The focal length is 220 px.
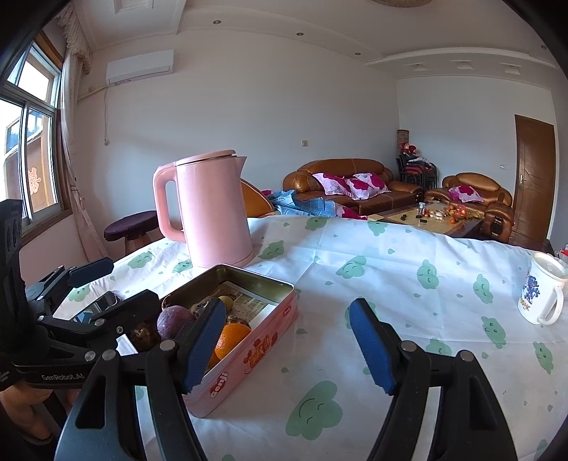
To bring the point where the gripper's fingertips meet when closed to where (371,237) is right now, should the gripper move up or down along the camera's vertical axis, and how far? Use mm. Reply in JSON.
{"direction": "up", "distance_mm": 49}

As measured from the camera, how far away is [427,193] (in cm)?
284.9

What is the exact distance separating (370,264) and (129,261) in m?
0.525

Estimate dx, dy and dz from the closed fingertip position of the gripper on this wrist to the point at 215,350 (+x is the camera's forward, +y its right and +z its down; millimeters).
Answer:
(72, -76, 75)

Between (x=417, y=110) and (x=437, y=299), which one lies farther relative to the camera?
(x=417, y=110)

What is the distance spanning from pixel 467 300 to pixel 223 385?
37.2 centimetres

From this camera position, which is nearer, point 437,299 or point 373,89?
point 437,299

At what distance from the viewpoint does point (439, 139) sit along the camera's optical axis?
9.984 feet

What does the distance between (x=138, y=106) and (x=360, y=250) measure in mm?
2601

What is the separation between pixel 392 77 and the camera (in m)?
3.173

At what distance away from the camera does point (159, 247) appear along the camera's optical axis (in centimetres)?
48.4

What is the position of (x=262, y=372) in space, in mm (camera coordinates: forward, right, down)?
(209, -27, 140)

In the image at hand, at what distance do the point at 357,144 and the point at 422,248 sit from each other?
3492mm

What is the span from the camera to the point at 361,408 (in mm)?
154

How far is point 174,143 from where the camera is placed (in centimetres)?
197.9

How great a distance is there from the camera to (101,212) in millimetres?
1726

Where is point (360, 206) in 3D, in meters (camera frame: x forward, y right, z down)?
(2.335, 0.834, -0.425)

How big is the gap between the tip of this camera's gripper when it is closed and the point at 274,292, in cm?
18.3

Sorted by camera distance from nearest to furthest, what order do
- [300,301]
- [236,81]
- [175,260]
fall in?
[300,301], [175,260], [236,81]

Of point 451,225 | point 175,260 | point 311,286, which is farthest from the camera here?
point 451,225

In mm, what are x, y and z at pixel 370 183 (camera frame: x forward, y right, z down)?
(2779, 1151, -846)

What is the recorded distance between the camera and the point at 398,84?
3294 mm

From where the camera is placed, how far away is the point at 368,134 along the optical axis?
3.340 m

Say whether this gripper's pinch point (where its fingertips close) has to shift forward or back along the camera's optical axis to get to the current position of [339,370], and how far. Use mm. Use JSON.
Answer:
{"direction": "forward", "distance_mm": 72}

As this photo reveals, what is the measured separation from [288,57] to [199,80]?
1.318 m

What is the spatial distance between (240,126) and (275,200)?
1.461 m

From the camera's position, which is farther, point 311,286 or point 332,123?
point 332,123
